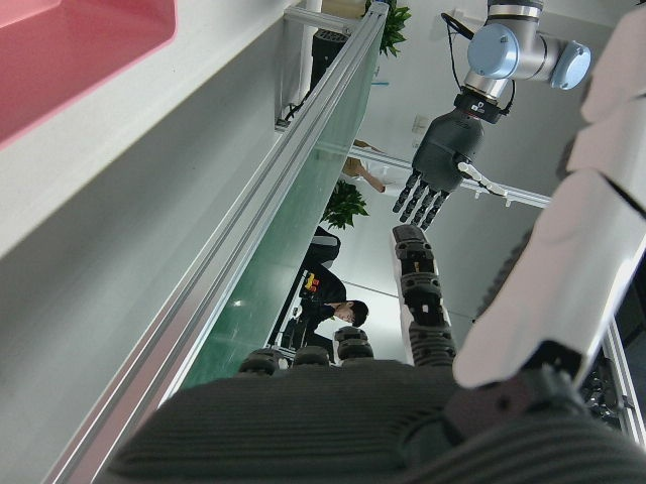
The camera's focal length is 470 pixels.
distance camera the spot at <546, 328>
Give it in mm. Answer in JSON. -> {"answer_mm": 81}
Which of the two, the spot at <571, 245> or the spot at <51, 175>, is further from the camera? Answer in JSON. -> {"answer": "spot at <51, 175>"}
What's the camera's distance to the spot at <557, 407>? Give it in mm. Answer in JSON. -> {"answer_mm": 71}
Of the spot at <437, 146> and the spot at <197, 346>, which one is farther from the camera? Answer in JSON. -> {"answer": "spot at <437, 146>"}
